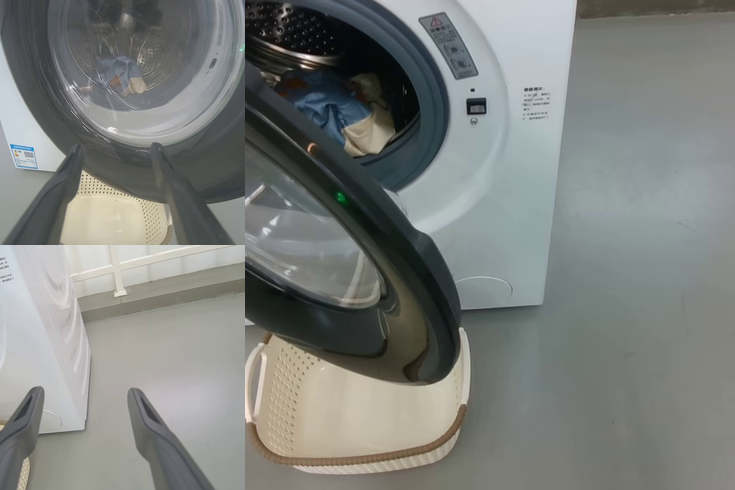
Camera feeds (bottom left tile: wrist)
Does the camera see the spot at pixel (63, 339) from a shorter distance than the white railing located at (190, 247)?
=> Yep
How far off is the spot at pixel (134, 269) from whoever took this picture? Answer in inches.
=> Approx. 46.5 in
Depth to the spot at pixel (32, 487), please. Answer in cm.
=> Approx. 46.2 cm
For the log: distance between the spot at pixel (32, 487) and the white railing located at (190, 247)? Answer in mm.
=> Approx. 1199 mm
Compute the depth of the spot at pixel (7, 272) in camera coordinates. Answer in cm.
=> Approx. 30.3 cm
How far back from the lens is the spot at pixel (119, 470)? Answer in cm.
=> Approx. 48.1 cm
